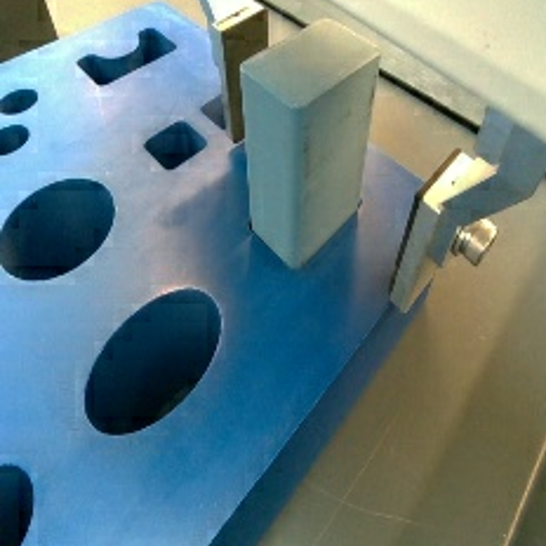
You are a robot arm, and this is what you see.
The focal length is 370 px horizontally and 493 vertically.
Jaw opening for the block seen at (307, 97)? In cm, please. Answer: Approximately 4.3 cm
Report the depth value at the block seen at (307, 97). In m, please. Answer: Approximately 0.103 m
